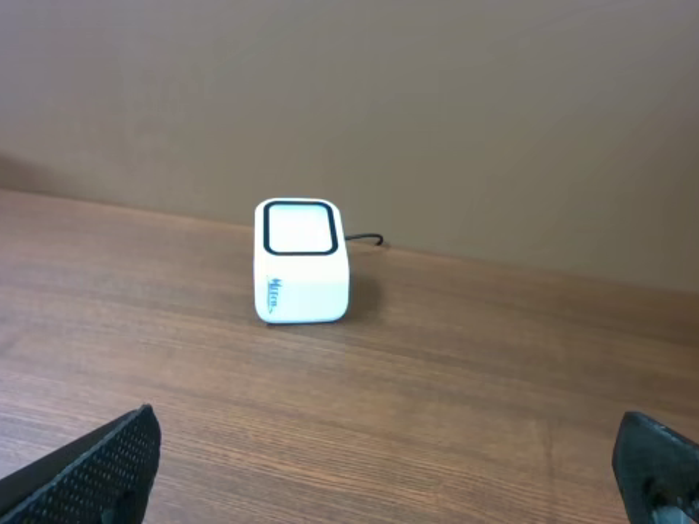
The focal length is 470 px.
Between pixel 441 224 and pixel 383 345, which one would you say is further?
pixel 441 224

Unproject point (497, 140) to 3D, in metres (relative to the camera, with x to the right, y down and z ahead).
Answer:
(0.177, -0.145, 0.548)

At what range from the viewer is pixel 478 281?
562 mm

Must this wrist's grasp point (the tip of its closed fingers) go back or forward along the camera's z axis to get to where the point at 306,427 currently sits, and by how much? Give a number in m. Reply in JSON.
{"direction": "forward", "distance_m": 0.251}

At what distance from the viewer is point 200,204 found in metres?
0.69

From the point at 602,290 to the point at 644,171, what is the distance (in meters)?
0.15

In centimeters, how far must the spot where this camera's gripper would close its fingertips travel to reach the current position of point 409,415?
28.0

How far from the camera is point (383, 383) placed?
391 mm

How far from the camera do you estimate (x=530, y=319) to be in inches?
19.35

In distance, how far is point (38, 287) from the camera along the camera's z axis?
1.646ft

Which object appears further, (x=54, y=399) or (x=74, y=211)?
(x=74, y=211)

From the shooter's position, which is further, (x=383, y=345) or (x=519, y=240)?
(x=519, y=240)

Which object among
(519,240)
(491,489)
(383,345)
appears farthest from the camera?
(519,240)

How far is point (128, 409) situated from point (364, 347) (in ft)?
0.64

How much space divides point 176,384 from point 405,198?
0.36 metres

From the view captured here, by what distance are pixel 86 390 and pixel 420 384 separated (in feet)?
0.84

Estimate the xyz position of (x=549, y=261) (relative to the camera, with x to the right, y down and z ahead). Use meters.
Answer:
(0.261, -0.001, 0.594)

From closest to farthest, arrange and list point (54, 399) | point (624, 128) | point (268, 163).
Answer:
point (54, 399)
point (624, 128)
point (268, 163)

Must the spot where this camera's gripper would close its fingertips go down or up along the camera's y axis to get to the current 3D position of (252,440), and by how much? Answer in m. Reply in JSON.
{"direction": "down", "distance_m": 0.089}

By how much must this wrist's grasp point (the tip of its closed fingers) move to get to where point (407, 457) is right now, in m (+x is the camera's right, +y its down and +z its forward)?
(0.033, 0.100, 0.227)

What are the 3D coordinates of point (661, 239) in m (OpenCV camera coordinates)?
(0.383, -0.028, 0.546)

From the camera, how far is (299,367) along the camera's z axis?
0.41 meters

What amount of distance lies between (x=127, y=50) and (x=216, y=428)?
514 millimetres

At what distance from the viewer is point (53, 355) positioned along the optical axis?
1.335 feet

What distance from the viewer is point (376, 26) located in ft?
1.74

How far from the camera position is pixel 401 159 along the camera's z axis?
0.59m

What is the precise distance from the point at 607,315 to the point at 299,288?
1.122 ft
